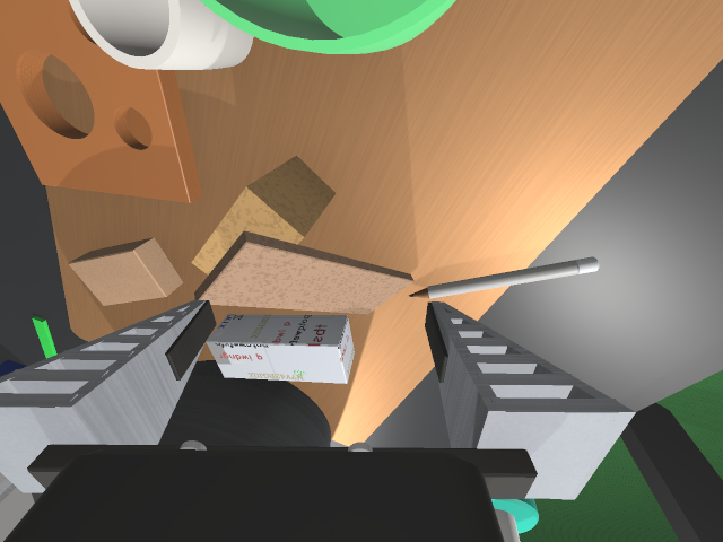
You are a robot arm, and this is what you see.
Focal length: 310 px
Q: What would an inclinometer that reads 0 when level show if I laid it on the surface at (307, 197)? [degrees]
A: 90 deg
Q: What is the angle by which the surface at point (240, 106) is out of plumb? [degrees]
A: 90 deg
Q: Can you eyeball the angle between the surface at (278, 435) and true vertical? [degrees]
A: 3 deg
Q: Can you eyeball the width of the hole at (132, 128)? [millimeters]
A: 22mm
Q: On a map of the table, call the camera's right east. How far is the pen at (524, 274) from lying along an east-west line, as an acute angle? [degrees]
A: 19 deg
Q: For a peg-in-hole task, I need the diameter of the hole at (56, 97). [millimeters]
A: 42mm
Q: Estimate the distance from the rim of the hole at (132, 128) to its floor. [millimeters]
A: 9mm
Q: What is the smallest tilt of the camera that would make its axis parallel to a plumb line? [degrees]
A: 33 deg
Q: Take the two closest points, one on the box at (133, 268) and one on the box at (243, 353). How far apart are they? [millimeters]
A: 41mm
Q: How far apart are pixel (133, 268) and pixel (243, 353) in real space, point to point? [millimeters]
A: 96mm
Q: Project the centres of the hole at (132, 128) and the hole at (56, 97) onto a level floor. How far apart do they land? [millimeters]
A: 42mm
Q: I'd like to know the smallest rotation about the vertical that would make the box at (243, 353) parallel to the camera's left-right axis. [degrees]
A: 7 deg
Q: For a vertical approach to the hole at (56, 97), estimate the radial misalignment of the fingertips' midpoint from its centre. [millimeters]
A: 176mm
